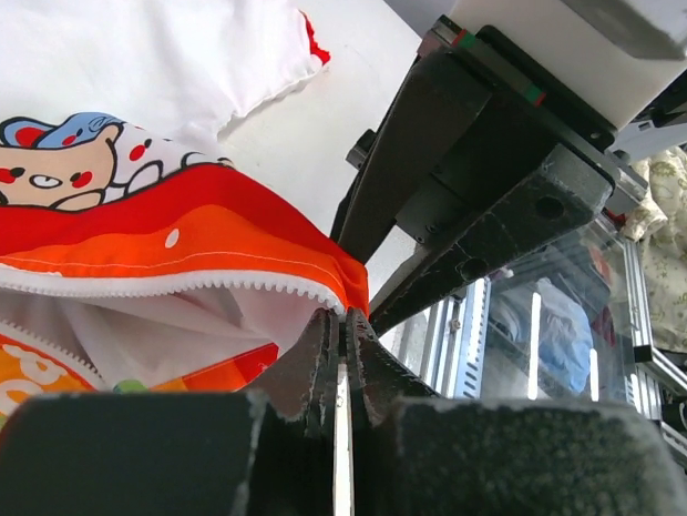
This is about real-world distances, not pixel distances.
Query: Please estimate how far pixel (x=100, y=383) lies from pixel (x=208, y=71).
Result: 26.9 cm
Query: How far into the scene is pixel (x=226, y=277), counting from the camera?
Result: 14.1 cm
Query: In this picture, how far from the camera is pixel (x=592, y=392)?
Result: 59.1 cm
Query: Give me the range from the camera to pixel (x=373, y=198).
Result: 14.7 cm
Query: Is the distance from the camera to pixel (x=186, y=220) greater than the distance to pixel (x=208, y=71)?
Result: No
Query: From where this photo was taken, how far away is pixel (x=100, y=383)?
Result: 23.5 cm
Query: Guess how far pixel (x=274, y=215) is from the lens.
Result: 16.8 cm
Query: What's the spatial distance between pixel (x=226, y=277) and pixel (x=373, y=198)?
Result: 5.6 cm
